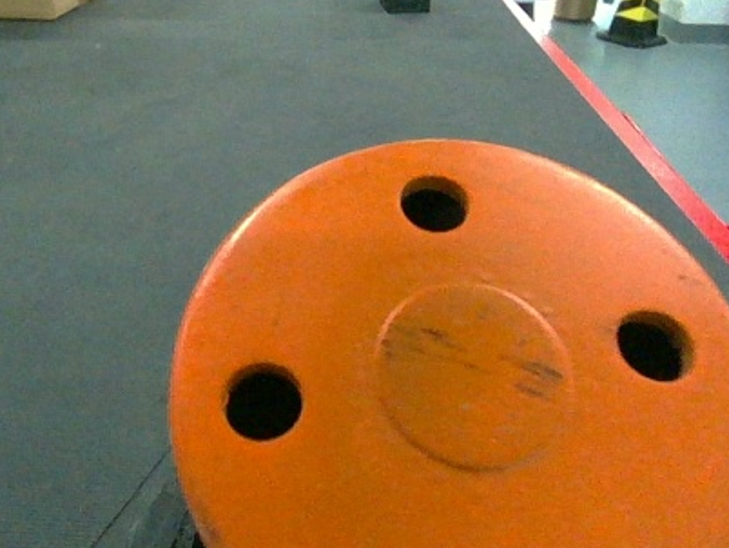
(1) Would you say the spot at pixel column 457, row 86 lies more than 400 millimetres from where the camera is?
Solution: Yes
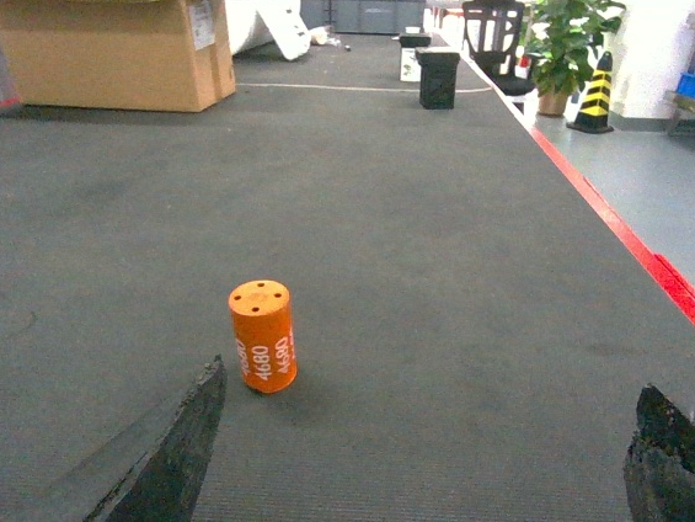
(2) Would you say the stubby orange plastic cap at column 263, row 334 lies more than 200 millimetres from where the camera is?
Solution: Yes
